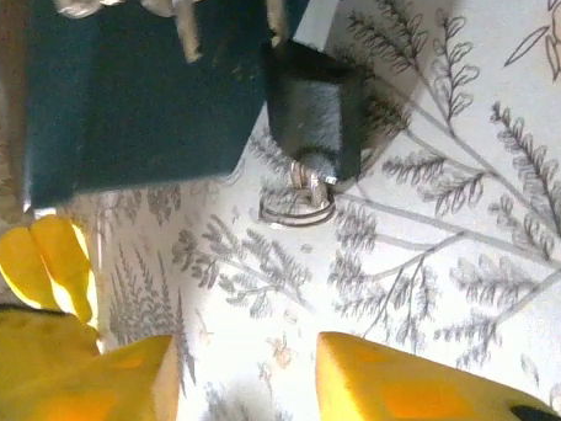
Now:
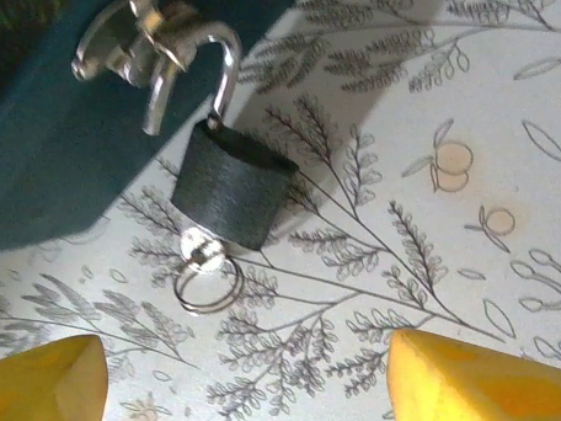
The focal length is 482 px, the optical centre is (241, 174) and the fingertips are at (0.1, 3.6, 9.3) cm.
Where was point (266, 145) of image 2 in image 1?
[353, 59]
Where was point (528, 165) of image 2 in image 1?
out of view
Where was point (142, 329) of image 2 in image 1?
[273, 268]
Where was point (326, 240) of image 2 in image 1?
[420, 166]
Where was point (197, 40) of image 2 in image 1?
out of view
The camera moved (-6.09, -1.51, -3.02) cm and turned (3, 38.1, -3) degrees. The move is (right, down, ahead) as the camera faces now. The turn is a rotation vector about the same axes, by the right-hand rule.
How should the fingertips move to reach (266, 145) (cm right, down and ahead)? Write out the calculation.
Same point in image 1: (353, 59)
Lens distortion: small
Without the rotation = (353, 59) rotated by (-3, -38.1, 3) degrees = (23, 76)
Disparity in x = 23 - 266 = -243 px
Pixels from centre = 23 - 241 = -218 px
Depth = (focal length * move right - pixels from centre * move ahead) / disparity = (482 * (-6.09) - (-218) * (-3.02)) / (-243) = (-2935.38 - 658.36) / (-243) = -3593.74 / (-243) = 14.8 cm
Right of the camera = (x - centre x) * depth / focal length = (266 - 241) * 14.8 / 482 = 0.8 cm
Down from the camera = (y - centre y) * depth / focal length = (145 - 174) * 14.8 / 482 = -0.9 cm
From the fingertips = (right, down, depth) - fingertips = (0.8, -0.9, 14.8) - (0.1, 3.6, 9.3) = (0.7, -4.5, 5.5) cm
Is that point where the fingertips would close? no
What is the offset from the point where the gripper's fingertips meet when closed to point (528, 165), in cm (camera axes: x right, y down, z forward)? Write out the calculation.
Same point in image 1: out of view, so can't triangulate
Depth ~ 12.3 cm
Right of the camera = (x - centre x) * depth / focal length = (528 - 241) * 12.3 / 482 = 7.3 cm
Down from the camera = (y - centre y) * depth / focal length = (165 - 174) * 12.3 / 482 = -0.2 cm
From the fingertips = (right, down, depth) - fingertips = (7.3, -0.2, 12.3) - (0.1, 3.6, 9.3) = (7.2, -3.8, 3.0) cm
Is that point where the fingertips would close? no
